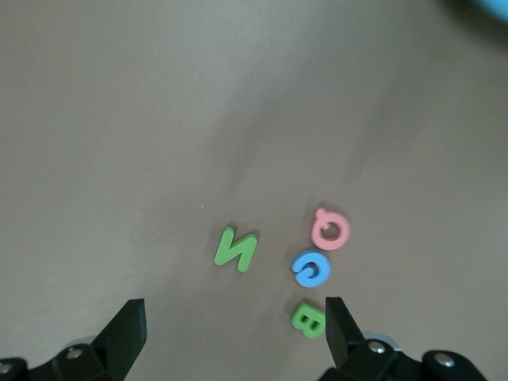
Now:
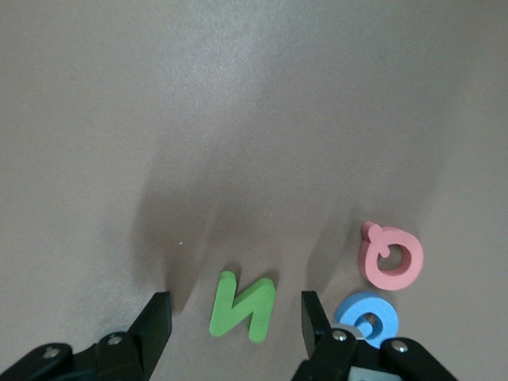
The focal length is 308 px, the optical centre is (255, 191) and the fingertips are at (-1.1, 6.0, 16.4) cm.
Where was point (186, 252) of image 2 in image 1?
[205, 213]
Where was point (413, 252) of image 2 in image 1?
[344, 227]
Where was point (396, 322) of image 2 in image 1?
[329, 270]
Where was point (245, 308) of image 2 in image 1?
[237, 250]
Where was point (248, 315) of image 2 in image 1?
[238, 254]
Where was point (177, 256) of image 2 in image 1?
[199, 214]
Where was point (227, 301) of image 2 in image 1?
[227, 244]
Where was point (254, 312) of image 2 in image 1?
[242, 253]
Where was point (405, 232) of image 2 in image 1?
[340, 215]
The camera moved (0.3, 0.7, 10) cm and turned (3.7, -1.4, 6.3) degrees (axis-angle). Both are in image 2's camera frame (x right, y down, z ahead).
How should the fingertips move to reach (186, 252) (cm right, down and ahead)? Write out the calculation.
Match in image 1: (205, 213)
Lens distortion: small
With the camera's turn undone = (205, 213) rotated by (-3.7, 1.4, -6.3) degrees = (216, 238)
Shift in x = 216 - 186 = 30 px
Pixels from centre = 216 - 255 = -39 px
Depth = (focal length * move right - pixels from centre * move ahead) / shift = (308 * 0.3 - (-39) * 10) / 30 = (92.4 - (-390)) / 30 = 482.4 / 30 = 16.1 cm
Right of the camera = (x - centre x) * depth / focal length = (186 - 255) * 16.1 / 308 = -3.6 cm
Down from the camera = (y - centre y) * depth / focal length = (252 - 191) * 16.1 / 308 = 3.2 cm
Offset = (right, down, depth) - fingertips = (-3.6, 3.2, 16.1) - (-1.1, 6.0, 16.4) = (-2.5, -2.8, -0.3) cm
Between the fingers? no
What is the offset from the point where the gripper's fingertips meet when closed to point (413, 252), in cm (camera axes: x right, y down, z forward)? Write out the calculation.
Match in image 1: (344, 227)
Lens distortion: small
With the camera's turn undone = (344, 227) rotated by (-3.7, 1.4, -6.3) degrees = (358, 237)
Shift in x = 358 - 413 = -55 px
Pixels from centre = 358 - 255 = 103 px
Depth = (focal length * move right - pixels from centre * move ahead) / shift = (308 * 0.3 - 103 * 10) / (-55) = (92.4 - 1030) / (-55) = -937.6 / (-55) = 17.0 cm
Right of the camera = (x - centre x) * depth / focal length = (413 - 255) * 17.0 / 308 = 8.7 cm
Down from the camera = (y - centre y) * depth / focal length = (252 - 191) * 17.0 / 308 = 3.4 cm
Offset = (right, down, depth) - fingertips = (8.7, 3.4, 17.0) - (-1.1, 6.0, 16.4) = (9.8, -2.6, 0.6) cm
Between the fingers? no
